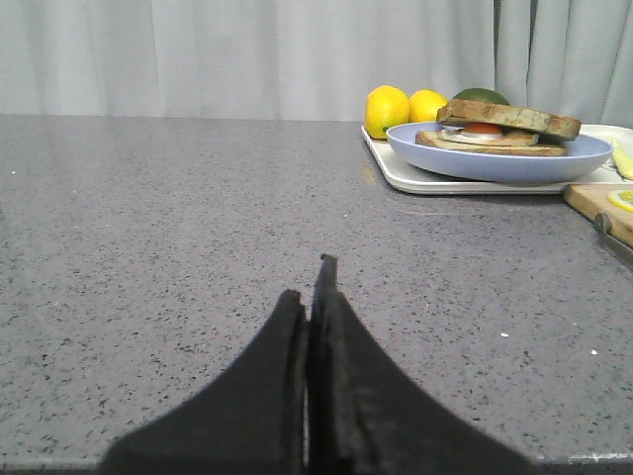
Prompt: What depth would a depth sensor at the camera report for the surface at (x=414, y=195)? A rough figure will do.
Response: About 18 inches.

Prompt: Could you estimate how far the surface at (x=39, y=103) is from the camera? A rough figure will do.
Response: About 30 inches.

Prompt: The surface at (x=39, y=103) is how far from the surface at (x=519, y=256)? A rough figure will do.
Response: About 29 inches.

Prompt: Depth order question: does the surface at (x=621, y=436) come after the surface at (x=585, y=94) going away from the camera?
Response: No.

Prompt: what is distance between the surface at (x=162, y=55) and the surface at (x=205, y=30)
A rough figure will do.
Response: About 3 inches.

Prompt: I want to know how far the surface at (x=519, y=256) is from the camera. A rough figure will do.
Response: About 14 inches.

